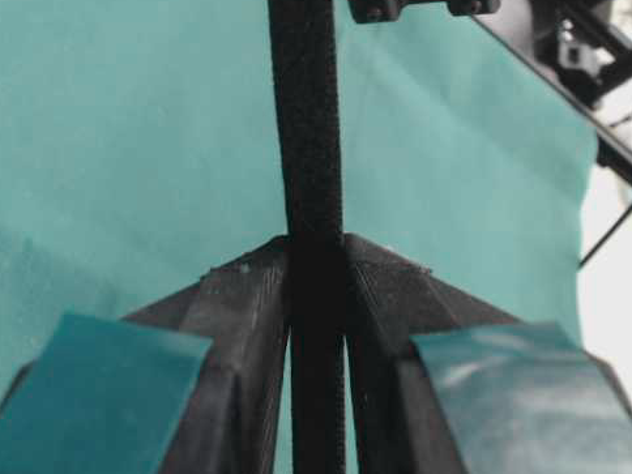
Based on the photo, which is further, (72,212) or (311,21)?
(72,212)

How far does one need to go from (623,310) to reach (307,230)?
2.65 m

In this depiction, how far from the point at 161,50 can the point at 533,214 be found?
289 millimetres

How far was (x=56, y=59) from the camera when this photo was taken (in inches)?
14.84

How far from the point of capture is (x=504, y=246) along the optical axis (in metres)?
0.54

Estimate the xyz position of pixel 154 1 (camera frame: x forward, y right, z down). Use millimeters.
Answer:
(437, -86, -125)

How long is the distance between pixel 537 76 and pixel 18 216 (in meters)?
0.47

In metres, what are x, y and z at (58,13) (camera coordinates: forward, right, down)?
(0.390, -0.122, -0.106)

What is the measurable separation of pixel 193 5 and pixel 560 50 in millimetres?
430

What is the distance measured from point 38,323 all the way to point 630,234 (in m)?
2.85

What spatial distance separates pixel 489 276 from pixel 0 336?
0.31 m

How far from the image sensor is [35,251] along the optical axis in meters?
0.33

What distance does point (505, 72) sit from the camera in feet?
2.12

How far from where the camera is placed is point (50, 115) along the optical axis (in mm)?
360

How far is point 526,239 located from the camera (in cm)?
55.9

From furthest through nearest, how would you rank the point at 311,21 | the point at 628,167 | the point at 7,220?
1. the point at 628,167
2. the point at 7,220
3. the point at 311,21

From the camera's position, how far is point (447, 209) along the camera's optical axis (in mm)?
517

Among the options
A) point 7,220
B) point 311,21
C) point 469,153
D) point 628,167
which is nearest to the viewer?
point 311,21

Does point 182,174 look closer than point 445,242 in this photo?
Yes

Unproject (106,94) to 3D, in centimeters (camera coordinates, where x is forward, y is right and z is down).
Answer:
(38.6, -9.8, -6.7)

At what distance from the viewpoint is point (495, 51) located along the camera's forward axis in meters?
0.65

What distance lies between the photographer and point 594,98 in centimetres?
77.7

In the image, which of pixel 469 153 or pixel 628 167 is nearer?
pixel 469 153
